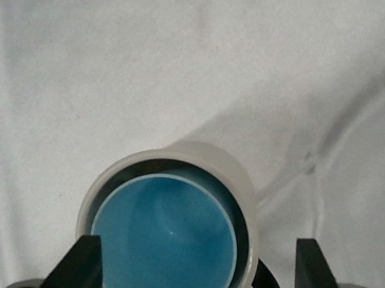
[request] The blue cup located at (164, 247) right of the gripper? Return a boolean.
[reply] False
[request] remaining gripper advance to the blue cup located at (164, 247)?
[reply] 0.07 metres.
